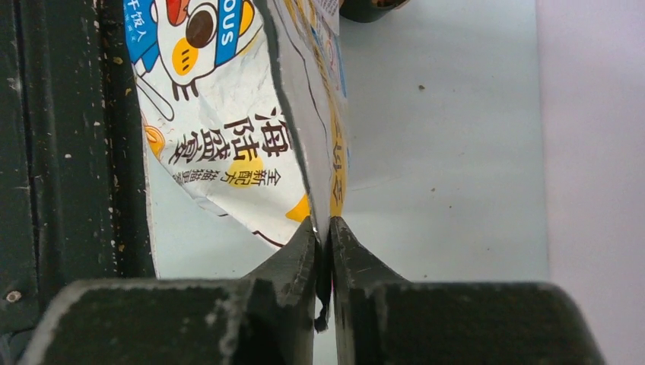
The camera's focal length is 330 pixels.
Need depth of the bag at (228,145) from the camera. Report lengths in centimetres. 19.4
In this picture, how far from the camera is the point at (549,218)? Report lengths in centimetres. 66.0
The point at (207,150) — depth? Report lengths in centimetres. 20.4
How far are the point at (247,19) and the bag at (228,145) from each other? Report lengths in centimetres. 7.1
